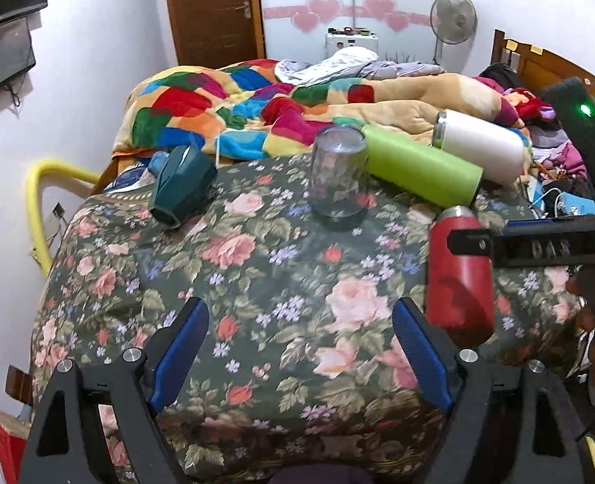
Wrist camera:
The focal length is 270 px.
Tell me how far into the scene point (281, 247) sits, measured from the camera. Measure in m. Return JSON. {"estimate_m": 0.28}
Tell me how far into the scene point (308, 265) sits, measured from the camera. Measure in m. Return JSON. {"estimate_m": 0.26}
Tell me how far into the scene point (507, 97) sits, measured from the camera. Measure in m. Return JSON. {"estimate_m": 0.74}
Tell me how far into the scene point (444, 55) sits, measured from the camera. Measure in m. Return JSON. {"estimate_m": 1.60}
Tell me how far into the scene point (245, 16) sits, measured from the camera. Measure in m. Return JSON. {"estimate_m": 1.83}
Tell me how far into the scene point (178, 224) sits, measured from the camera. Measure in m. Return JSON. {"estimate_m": 0.30}
